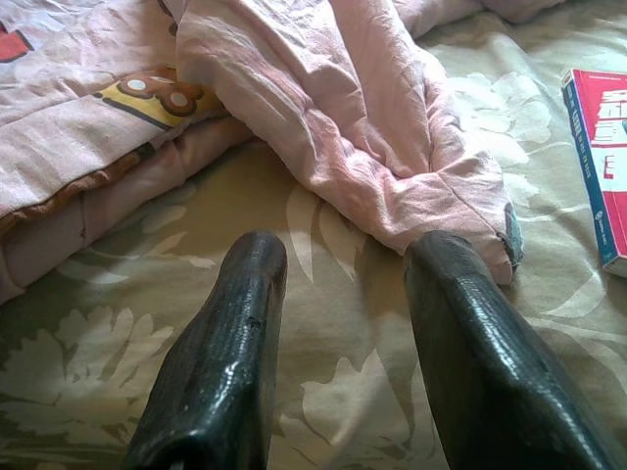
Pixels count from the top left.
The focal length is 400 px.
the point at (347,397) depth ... 0.174 metres.
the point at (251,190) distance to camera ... 0.219 metres.
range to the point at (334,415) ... 0.174 metres.
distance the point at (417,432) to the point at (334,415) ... 0.038 metres.
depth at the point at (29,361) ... 0.183 metres.
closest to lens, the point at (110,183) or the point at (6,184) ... The point at (6,184).
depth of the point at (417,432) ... 0.173 metres.
